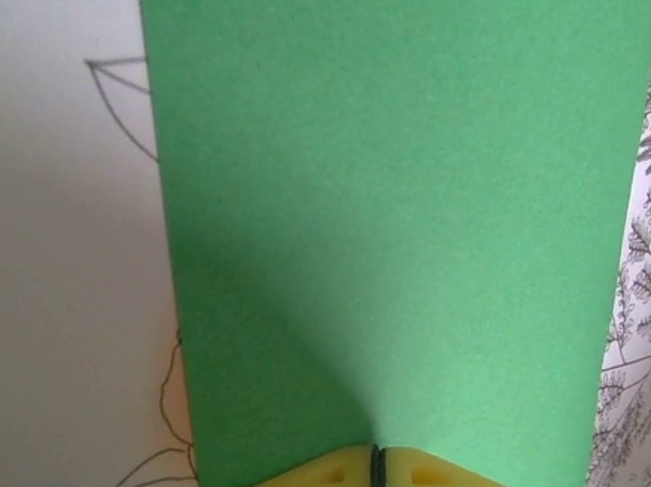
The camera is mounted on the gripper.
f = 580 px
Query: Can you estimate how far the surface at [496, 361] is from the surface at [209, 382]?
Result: 0.066 m
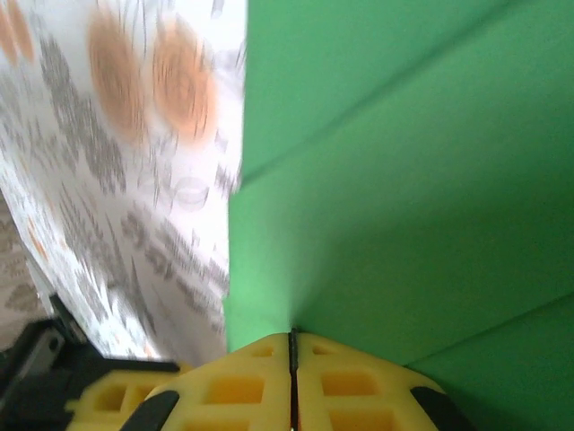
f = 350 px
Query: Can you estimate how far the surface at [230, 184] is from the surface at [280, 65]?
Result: 0.035 m
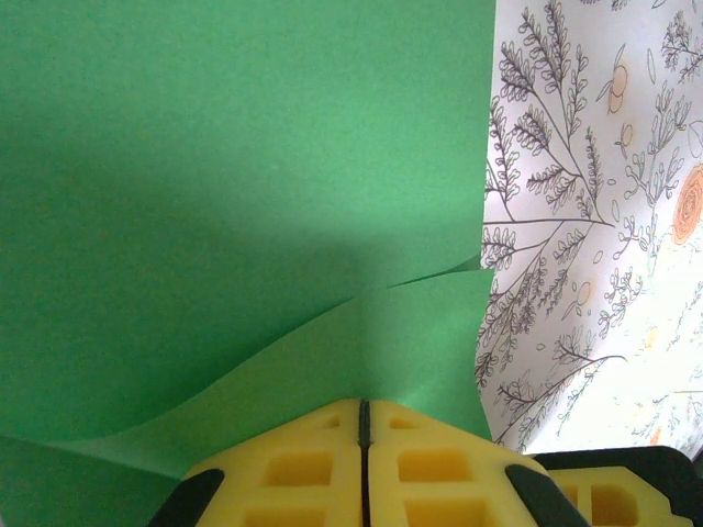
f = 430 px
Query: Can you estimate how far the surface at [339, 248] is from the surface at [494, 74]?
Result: 0.054 m
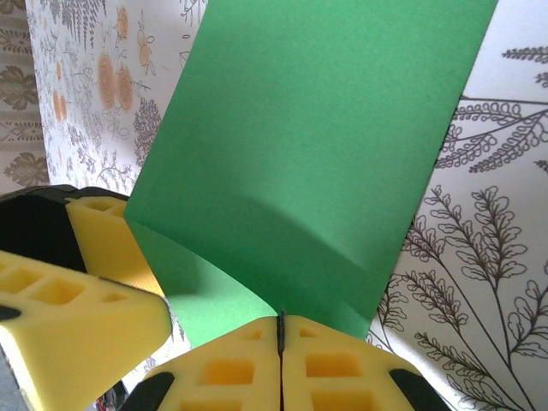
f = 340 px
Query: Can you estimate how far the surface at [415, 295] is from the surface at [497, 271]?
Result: 0.021 m
